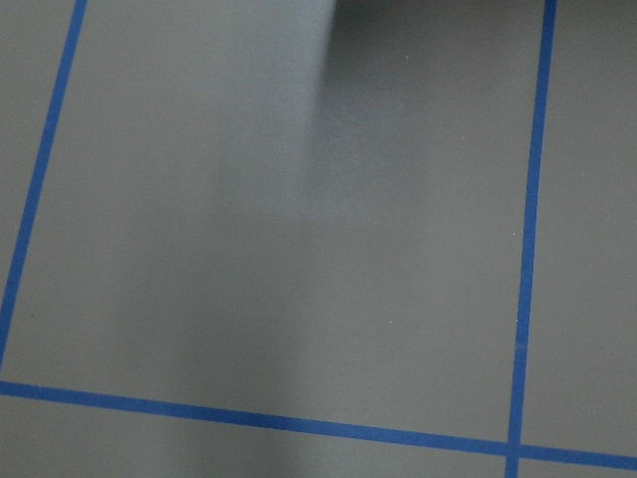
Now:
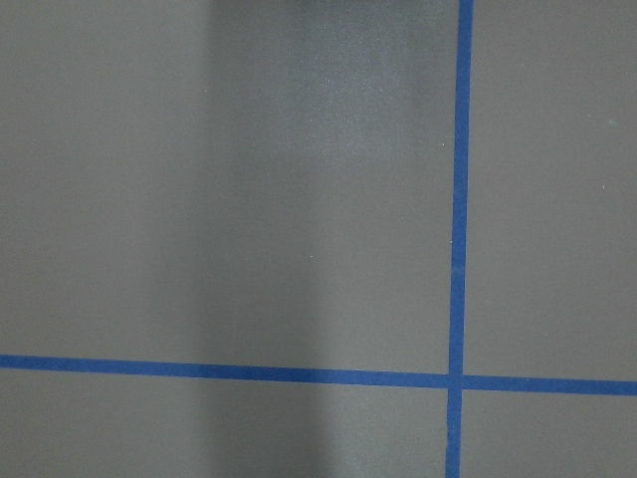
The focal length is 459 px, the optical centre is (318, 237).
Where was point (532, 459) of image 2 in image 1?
out of view
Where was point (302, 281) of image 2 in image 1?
[381, 344]
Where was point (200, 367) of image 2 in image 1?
[278, 418]
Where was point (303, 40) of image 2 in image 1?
[398, 130]
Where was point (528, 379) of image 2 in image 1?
[577, 453]
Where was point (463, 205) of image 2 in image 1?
[528, 289]
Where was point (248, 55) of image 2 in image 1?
[349, 137]
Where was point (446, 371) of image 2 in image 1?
[504, 440]
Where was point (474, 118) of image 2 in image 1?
[541, 214]
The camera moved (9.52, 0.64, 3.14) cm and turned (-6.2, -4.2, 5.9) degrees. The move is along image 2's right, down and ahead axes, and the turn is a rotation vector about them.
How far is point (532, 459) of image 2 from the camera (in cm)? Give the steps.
Match in image 1: out of view, so can't triangulate
Depth by eye ≈ 32.6 cm
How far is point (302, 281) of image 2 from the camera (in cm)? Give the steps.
Match in image 1: (381, 344)
Lens distortion: small
With the camera's turn undone = (381, 344) rotated by (6.2, 4.2, -5.9) degrees = (422, 285)
Parallax in x = 422 - 302 = 120 px
Pixels from centre = 422 - 318 = 104 px
Depth = (focal length · move right - pixels from centre · move ahead) / parallax = (459 · 9.52 - 104 · 3.14) / 120 = (4369.68 - 326.56) / 120 = 4043.12 / 120 = 33.7 cm
